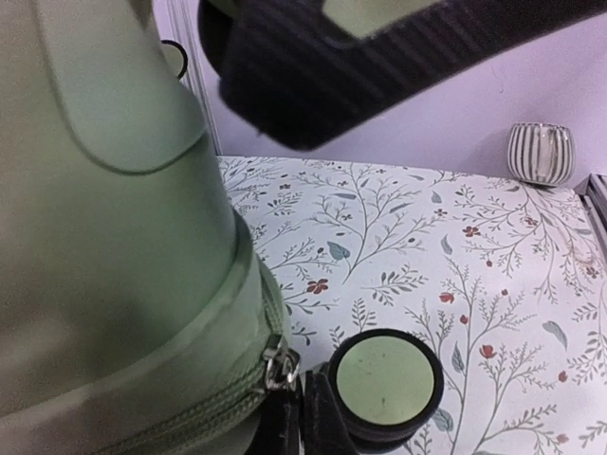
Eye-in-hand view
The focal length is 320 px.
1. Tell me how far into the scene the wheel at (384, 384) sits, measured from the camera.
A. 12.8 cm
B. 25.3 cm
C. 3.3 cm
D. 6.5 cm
A
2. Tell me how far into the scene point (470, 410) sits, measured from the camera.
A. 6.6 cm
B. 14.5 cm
B
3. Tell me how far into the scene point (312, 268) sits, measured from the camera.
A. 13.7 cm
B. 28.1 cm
B
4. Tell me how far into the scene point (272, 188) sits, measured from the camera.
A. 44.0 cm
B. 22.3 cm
A
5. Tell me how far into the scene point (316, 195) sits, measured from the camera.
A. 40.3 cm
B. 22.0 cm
A
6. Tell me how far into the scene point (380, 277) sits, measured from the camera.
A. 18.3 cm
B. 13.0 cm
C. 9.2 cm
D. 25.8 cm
D
